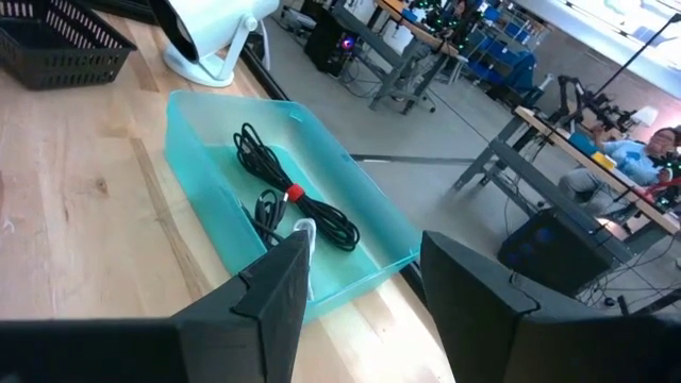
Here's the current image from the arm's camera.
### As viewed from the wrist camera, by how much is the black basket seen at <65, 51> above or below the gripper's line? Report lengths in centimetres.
up: 6.3 cm

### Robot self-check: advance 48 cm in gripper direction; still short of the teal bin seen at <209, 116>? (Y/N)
N

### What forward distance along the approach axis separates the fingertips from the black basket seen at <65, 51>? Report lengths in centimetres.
25.3 cm

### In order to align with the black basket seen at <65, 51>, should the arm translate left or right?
left

